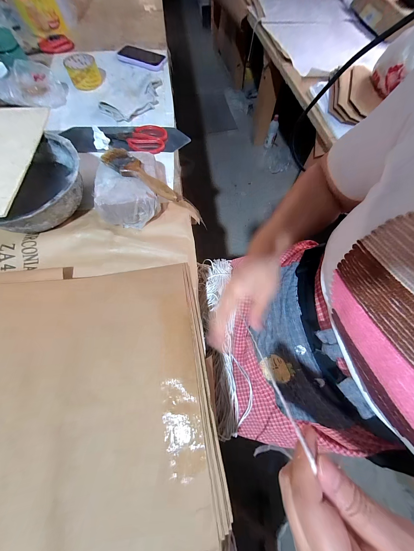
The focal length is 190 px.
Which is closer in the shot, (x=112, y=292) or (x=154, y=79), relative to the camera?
(x=112, y=292)

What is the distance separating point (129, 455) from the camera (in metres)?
0.248

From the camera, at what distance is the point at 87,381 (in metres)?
0.277

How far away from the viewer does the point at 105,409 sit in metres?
0.267

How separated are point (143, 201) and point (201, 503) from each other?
0.444 meters

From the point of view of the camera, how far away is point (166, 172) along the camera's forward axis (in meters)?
0.457

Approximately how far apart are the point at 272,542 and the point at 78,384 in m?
0.854

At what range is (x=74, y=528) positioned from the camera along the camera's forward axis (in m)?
0.216

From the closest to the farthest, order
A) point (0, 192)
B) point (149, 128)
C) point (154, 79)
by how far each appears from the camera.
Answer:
point (0, 192) → point (149, 128) → point (154, 79)

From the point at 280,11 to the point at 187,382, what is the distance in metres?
1.917

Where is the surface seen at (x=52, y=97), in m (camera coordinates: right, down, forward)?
(-0.422, -0.485, 0.527)

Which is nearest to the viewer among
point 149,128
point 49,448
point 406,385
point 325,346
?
point 406,385

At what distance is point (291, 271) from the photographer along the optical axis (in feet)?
1.049

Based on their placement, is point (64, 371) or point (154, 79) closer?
point (64, 371)

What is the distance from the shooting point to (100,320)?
0.297m

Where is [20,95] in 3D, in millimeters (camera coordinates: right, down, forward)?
(-503, -485, 521)

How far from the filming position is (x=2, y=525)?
0.210 meters

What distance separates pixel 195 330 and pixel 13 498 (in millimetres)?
276

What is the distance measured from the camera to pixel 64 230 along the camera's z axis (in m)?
0.387

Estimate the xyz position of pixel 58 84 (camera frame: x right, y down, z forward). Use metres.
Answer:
(-0.427, -0.550, 0.557)

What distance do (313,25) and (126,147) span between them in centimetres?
137.5

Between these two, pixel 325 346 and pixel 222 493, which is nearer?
pixel 325 346

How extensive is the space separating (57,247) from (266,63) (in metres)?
1.441
